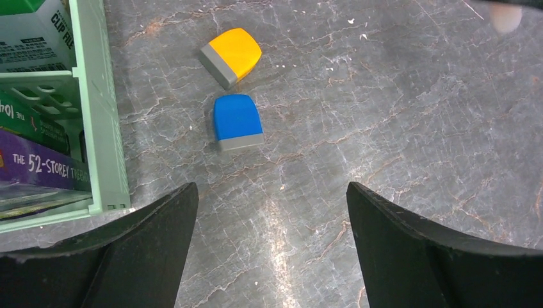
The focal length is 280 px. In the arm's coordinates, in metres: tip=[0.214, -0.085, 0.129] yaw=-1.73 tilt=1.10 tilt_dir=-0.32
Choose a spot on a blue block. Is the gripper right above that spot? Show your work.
Blue block: at (236, 119)
Where the gripper would land: (233, 198)
Gap right in the picture ≈ -0.003 m
Gap up in the picture ≈ 0.070 m
Picture right, in the arm's axes = (cos(yaw), sin(yaw)) = (cos(-1.73), sin(-1.73)) = (-0.159, -0.987)
Picture up, in the arm's axes = (-sin(yaw), cos(yaw)) = (0.987, -0.159)
Move = gap right × picture right + gap up × picture up = -0.003 × (-0.159, -0.987) + 0.070 × (0.987, -0.159) = (0.070, -0.008) m
New position = tip + move = (0.214, -0.085) + (0.070, -0.008) = (0.284, -0.093) m
Length of the move = √(0.070² + (-0.008)²) = 0.070 m
Lined up (within 0.02 m)? 0.070 ≥ 0.02, so no
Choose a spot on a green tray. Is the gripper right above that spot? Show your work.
Green tray: at (64, 92)
Where the gripper would land: (233, 198)
Gap right in the picture ≈ -0.123 m
Gap up in the picture ≈ 0.064 m
Picture right, in the arm's axes = (cos(yaw), sin(yaw)) = (cos(-1.73), sin(-1.73)) = (-0.159, -0.987)
Picture up, in the arm's axes = (-sin(yaw), cos(yaw)) = (0.987, -0.159)
Move = gap right × picture right + gap up × picture up = -0.123 × (-0.159, -0.987) + 0.064 × (0.987, -0.159) = (0.083, 0.111) m
New position = tip + move = (0.214, -0.085) + (0.083, 0.111) = (0.297, 0.026) m
Length of the move = √(0.083² + 0.111²) = 0.139 m
Lined up (within 0.02 m)? 0.139 ≥ 0.02, so no
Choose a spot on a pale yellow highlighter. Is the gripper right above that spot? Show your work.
Pale yellow highlighter: at (228, 56)
Where the gripper would land: (233, 198)
Gap right in the picture ≈ -0.012 m
Gap up in the picture ≈ 0.132 m
Picture right, in the arm's axes = (cos(yaw), sin(yaw)) = (cos(-1.73), sin(-1.73)) = (-0.159, -0.987)
Picture up, in the arm's axes = (-sin(yaw), cos(yaw)) = (0.987, -0.159)
Move = gap right × picture right + gap up × picture up = -0.012 × (-0.159, -0.987) + 0.132 × (0.987, -0.159) = (0.132, -0.009) m
New position = tip + move = (0.214, -0.085) + (0.132, -0.009) = (0.346, -0.094) m
Length of the move = √(0.132² + (-0.009)²) = 0.132 m
Lined up (within 0.02 m)? 0.132 ≥ 0.02, so no
